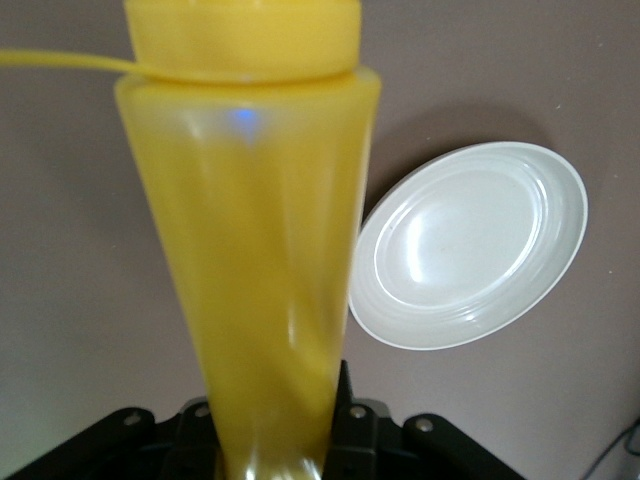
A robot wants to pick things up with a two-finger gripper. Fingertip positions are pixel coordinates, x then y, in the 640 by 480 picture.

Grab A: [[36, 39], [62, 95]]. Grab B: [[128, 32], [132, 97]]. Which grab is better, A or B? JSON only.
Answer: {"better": "B", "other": "misses"}

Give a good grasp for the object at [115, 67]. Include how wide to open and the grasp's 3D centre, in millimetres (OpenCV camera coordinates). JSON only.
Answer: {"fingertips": [[113, 33], [131, 88]], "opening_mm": 27, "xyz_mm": [-107, -96, 206]}

